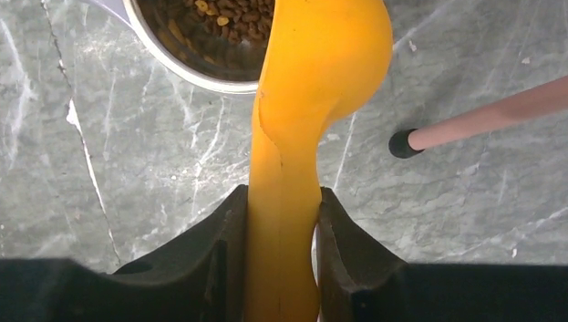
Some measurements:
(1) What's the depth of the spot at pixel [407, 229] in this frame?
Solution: ~31.7 centimeters
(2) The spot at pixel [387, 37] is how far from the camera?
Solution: ~12.7 centimeters
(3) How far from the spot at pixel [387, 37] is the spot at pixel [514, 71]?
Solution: ~18.4 centimeters
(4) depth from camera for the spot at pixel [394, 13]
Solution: ~25.7 centimeters
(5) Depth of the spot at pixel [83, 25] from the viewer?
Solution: ~28.6 centimeters
